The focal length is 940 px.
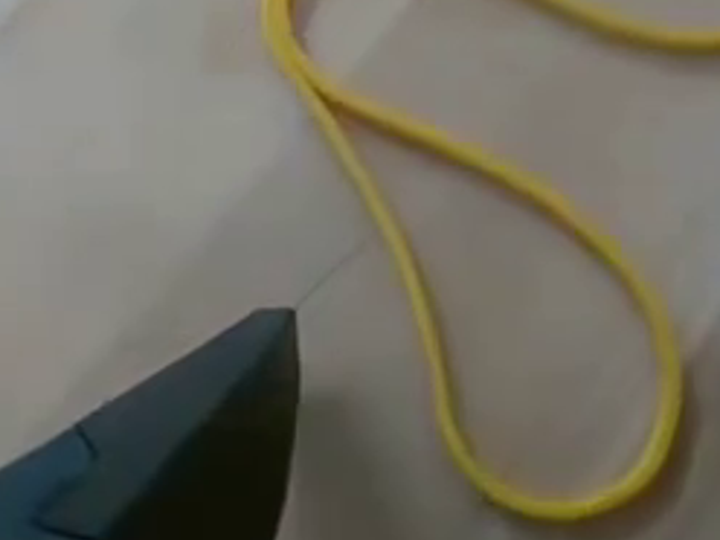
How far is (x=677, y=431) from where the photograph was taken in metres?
0.107

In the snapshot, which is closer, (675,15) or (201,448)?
(201,448)

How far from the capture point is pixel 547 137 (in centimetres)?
11.7

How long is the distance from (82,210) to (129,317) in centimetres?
1.6

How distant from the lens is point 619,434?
0.108 metres

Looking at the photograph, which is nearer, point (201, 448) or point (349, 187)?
point (201, 448)

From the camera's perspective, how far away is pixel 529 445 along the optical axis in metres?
0.109

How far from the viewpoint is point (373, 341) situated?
11.5 centimetres

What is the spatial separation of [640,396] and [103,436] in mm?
62

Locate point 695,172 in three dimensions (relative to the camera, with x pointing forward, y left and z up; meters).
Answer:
(0.113, -0.042, 0.012)

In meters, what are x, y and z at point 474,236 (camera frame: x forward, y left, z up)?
(0.116, -0.014, 0.004)

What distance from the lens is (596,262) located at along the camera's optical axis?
0.370 ft

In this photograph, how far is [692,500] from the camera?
0.346ft

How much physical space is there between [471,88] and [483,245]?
0.069ft

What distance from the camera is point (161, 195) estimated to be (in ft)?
0.402

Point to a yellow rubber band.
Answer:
(512, 175)
